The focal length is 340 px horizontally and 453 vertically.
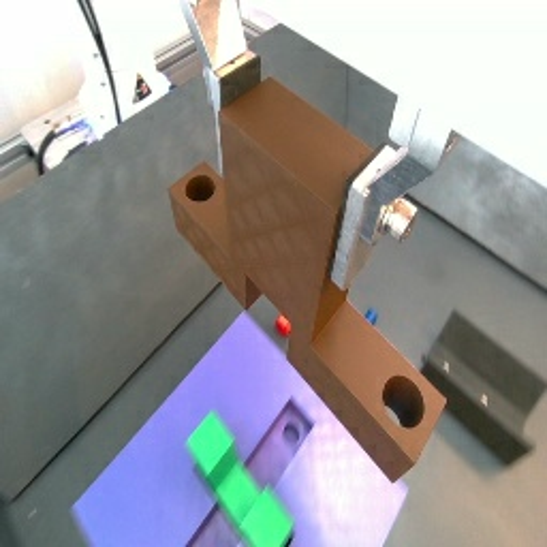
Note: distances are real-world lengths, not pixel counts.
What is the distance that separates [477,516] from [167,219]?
1.485 ft

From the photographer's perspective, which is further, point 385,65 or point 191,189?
point 191,189

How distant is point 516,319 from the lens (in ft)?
1.564

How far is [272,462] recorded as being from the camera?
14.00 inches

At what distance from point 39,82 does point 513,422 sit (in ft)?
3.566

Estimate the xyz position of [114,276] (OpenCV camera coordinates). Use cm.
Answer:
(-19.0, 0.1, 41.5)

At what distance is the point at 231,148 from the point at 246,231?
35 millimetres

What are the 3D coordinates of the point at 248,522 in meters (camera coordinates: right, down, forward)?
(-0.014, 0.147, 0.264)

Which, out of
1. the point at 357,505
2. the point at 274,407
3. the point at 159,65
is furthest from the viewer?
the point at 159,65

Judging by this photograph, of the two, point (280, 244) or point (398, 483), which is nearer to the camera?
point (280, 244)

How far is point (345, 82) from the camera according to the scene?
641 millimetres

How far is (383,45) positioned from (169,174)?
0.417 m

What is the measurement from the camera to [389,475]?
0.173 meters

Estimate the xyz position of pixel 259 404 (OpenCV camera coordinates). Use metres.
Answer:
(-0.008, 0.105, 0.363)

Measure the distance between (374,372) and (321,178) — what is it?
3.42 inches

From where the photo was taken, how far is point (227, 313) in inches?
18.99

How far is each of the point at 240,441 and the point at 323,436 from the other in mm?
87

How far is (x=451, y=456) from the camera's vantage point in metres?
0.390

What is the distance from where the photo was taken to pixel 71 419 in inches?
15.44

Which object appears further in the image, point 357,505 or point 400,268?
point 400,268

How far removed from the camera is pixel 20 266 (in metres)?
0.360

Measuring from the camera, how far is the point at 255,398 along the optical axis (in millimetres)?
367

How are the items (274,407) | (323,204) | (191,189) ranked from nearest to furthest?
(323,204) < (191,189) < (274,407)
